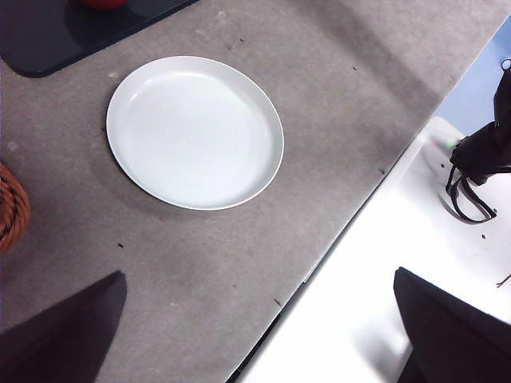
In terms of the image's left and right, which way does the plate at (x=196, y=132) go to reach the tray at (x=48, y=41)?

left

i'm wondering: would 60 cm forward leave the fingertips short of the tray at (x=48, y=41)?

no

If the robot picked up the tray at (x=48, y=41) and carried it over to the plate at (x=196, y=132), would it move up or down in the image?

down

